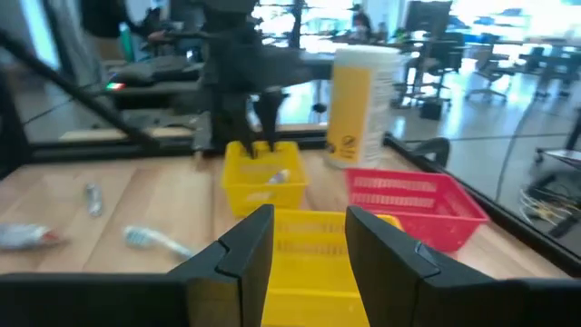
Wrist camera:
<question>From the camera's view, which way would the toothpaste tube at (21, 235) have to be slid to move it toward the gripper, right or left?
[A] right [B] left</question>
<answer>A</answer>
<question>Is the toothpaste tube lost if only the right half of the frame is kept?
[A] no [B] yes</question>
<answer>B</answer>
